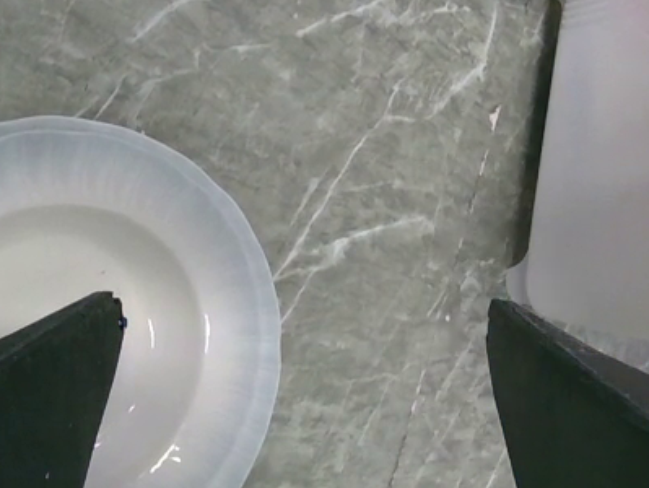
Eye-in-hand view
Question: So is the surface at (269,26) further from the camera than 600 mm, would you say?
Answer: No.

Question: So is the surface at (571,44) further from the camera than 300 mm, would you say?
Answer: Yes.

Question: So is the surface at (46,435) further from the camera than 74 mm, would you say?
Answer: Yes.

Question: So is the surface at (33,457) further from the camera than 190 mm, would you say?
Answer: No.

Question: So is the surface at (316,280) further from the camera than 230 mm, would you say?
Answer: Yes.

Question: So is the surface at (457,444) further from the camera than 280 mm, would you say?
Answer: Yes.

